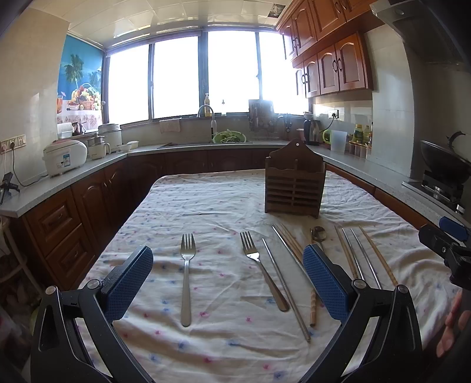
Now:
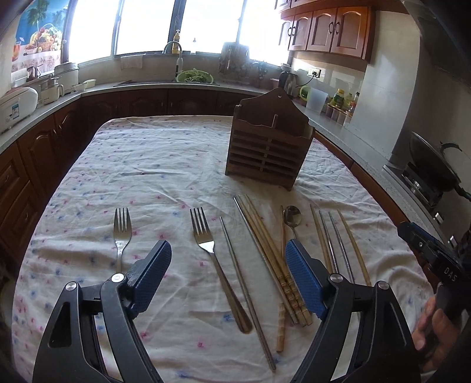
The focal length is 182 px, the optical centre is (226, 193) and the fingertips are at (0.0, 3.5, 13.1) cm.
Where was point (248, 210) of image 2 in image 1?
[284, 233]
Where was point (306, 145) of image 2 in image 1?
[323, 178]
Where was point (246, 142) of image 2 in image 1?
[278, 184]
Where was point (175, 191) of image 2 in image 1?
[227, 224]
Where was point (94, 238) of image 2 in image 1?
[165, 254]
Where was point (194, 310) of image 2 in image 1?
[244, 296]
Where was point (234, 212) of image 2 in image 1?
[273, 235]
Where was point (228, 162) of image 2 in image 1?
[266, 202]
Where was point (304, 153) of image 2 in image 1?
[322, 184]
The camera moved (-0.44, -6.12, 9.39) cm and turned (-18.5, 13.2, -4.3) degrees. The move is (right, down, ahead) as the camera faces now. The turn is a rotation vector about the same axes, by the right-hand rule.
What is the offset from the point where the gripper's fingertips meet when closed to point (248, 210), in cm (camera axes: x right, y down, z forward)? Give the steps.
Match in image 1: (284, 233)
Lens distortion: too large to triangulate
Depth ≈ 29.7 cm
Right of the camera = (x - centre x) · depth / focal length = (248 - 226) · 29.7 / 182 = 3.6 cm
Down from the camera = (y - centre y) · depth / focal length = (210 - 193) · 29.7 / 182 = 2.8 cm
Offset = (right, down, depth) - fingertips = (3.6, 2.8, 29.7) - (0.0, 3.5, 13.1) = (3.6, -0.7, 16.6) cm
Between the fingers? no
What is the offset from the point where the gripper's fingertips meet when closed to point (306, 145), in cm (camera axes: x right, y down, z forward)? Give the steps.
Match in image 1: (323, 178)
Lens distortion: too large to triangulate
Depth ≈ 29.7 cm
Right of the camera ≈ 14.4 cm
Down from the camera ≈ -8.7 cm
Offset = (right, down, depth) - fingertips = (14.4, -8.7, 29.7) - (0.0, 3.5, 13.1) = (14.4, -12.2, 16.6) cm
Between the fingers? no
